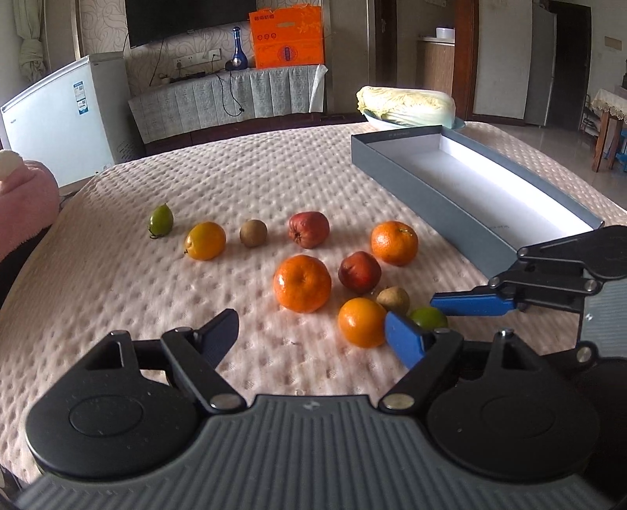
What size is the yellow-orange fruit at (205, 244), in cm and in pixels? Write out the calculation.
Actual size ≈ 3.5 cm
Edge pixels: (205, 221), (205, 261)
Size in pixels = 261 - 221 = 40 px
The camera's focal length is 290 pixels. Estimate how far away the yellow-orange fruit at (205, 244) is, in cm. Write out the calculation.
Distance = focal length * actual size / size in pixels = 290 * 3.5 / 40 = 25.4 cm
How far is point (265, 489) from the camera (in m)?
0.034
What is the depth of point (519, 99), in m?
2.225
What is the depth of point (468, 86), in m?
2.108
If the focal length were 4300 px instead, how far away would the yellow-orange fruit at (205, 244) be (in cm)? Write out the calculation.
Distance = focal length * actual size / size in pixels = 4300 * 3.5 / 40 = 376.2 cm
